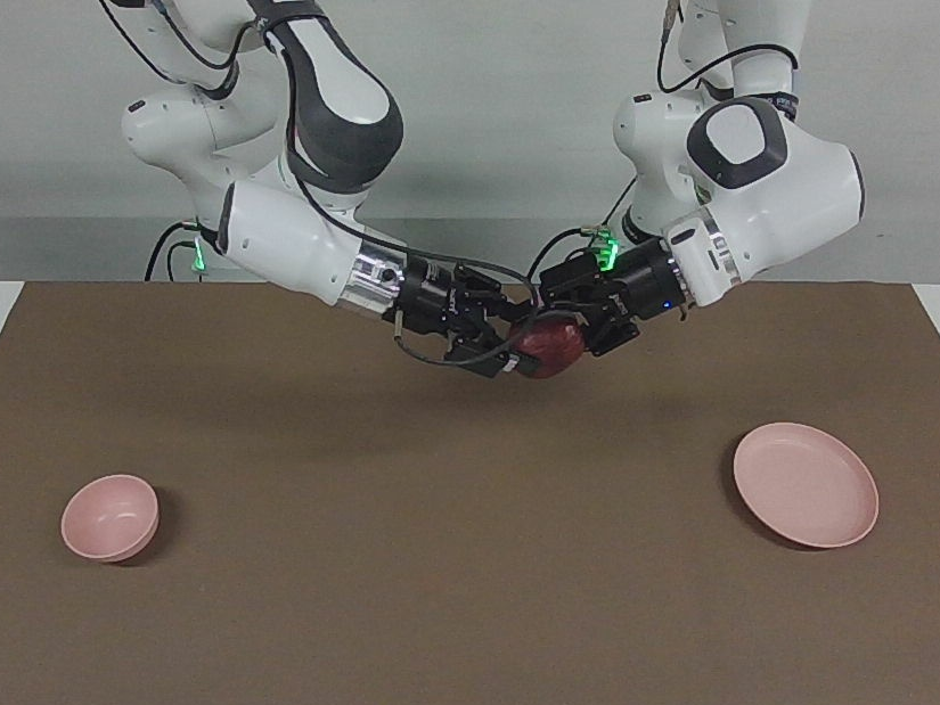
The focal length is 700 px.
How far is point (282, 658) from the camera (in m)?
0.85
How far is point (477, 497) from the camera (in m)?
0.99
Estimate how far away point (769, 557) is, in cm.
93.8
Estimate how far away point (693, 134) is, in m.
0.70
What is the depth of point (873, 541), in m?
0.95
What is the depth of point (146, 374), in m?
1.11
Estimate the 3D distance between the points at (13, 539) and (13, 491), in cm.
7.6
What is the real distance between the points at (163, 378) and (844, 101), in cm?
166.9
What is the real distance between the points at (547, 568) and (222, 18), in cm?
73.8
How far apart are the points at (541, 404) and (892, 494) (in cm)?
50.9
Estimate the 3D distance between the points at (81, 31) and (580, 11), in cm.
107.2
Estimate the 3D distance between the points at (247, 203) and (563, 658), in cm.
63.4
